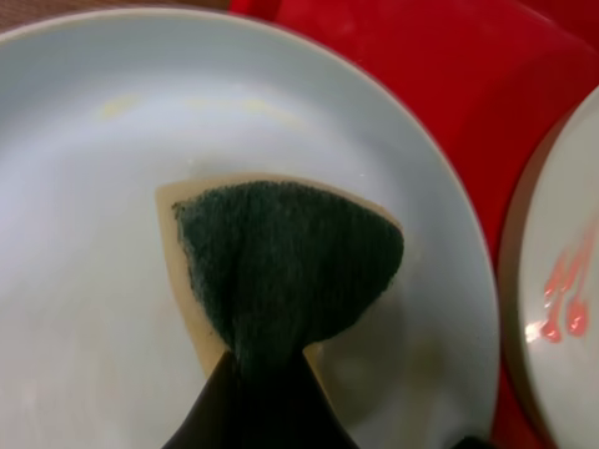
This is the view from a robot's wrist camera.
distance from camera to the sponge at [283, 255]? Give it in m. Use a full sentence.
Answer: Relative to the camera, the sponge at [283, 255] sits at a depth of 0.103 m.
Depth reading at the turquoise plate at [29, 250]? Give it in m. Use a full sentence.
Answer: From the look of it, the turquoise plate at [29, 250] is 0.112 m from the camera.
How far off is the point at [171, 277] from whoever took this picture? Give it in m. Use a full sentence.
Answer: The image puts the point at [171, 277] at a depth of 0.123 m.
distance from the turquoise plate at [29, 250] to the sponge at [283, 255]? Give it in m. Use a full sentence.
Answer: distance from the turquoise plate at [29, 250] to the sponge at [283, 255] is roughly 0.076 m
